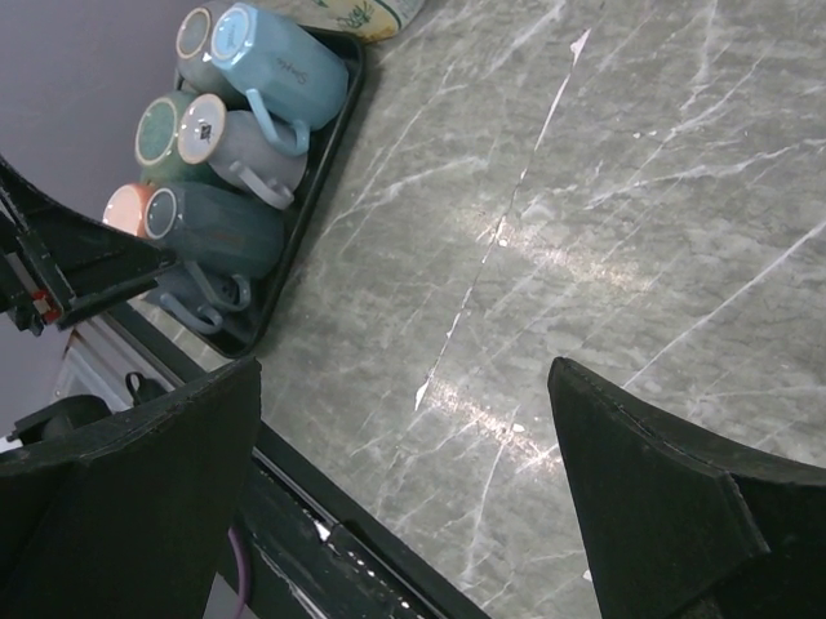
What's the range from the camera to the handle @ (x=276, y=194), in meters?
Around 0.487 meters.

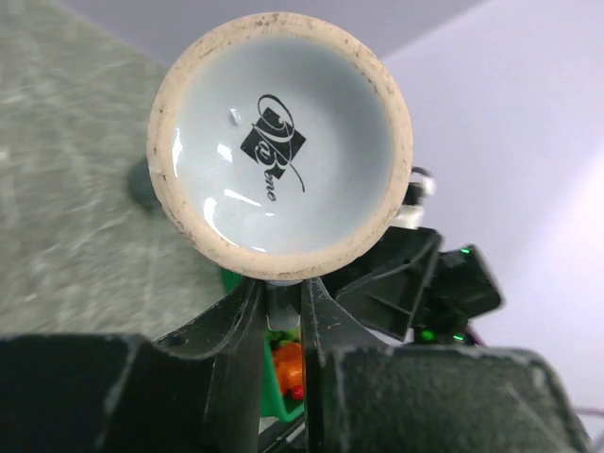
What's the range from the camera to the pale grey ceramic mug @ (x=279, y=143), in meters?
Around 0.089 meters.

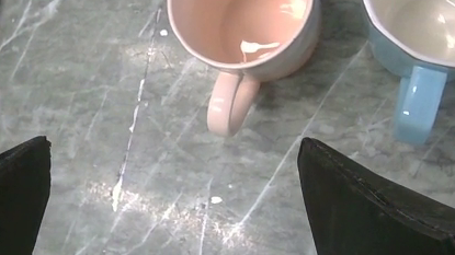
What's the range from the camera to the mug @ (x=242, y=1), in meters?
Around 0.334 meters.

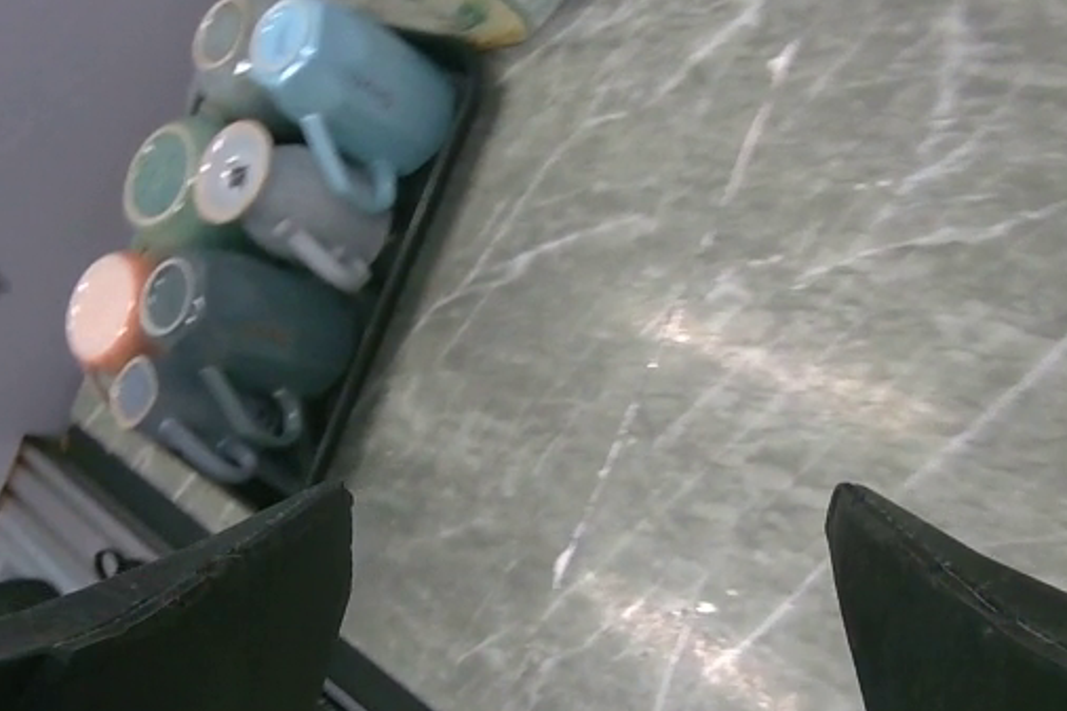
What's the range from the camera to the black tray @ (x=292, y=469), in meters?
Around 0.567 meters.

